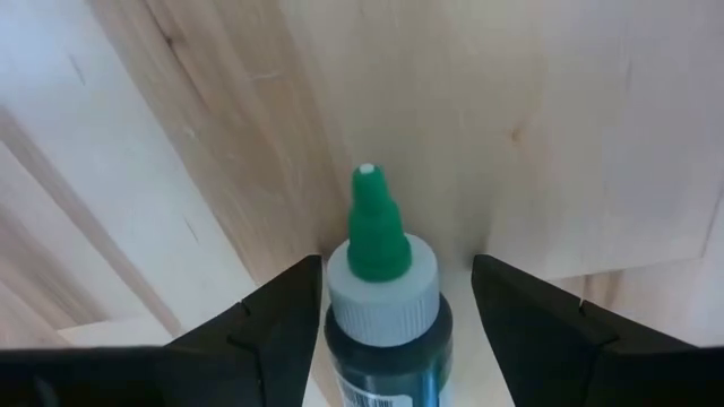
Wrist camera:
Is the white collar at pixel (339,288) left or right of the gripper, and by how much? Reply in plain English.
The lateral offset of the white collar at pixel (339,288) from the gripper fingertips is 16 mm left.
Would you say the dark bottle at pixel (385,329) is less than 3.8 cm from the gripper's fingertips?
Yes
